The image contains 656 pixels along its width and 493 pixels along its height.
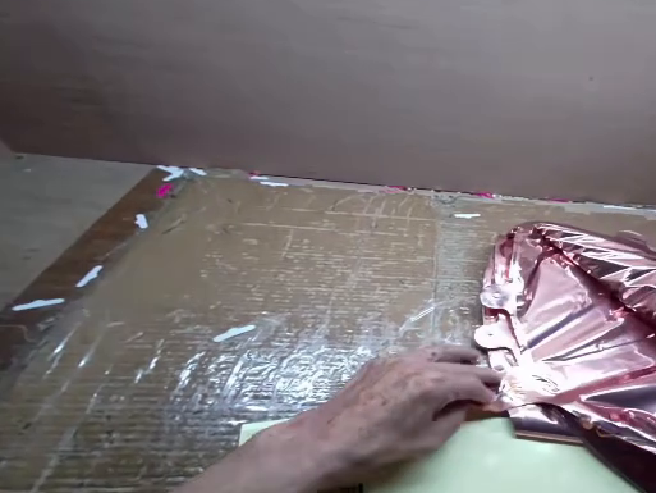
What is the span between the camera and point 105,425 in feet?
1.050

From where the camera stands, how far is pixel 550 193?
0.536 metres

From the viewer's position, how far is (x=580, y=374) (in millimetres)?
269

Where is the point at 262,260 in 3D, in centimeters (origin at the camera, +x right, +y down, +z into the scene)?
(-5.7, 2.0, 44.6)

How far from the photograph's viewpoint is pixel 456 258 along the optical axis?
42.4 cm

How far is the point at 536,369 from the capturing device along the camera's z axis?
0.924 feet

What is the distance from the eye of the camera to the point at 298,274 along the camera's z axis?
42.4cm

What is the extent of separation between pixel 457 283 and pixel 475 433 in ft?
0.627

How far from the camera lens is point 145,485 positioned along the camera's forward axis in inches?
10.99

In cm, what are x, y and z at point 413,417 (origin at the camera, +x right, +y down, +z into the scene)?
(4.6, 13.0, 21.8)

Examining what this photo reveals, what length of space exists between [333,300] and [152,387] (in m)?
0.155

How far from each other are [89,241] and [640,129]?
628mm

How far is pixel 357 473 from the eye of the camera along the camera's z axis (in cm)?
21.0

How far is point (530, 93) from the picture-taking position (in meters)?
0.452

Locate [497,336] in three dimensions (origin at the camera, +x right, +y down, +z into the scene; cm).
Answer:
(14.0, 10.1, 31.3)

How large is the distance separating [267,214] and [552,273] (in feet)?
1.054
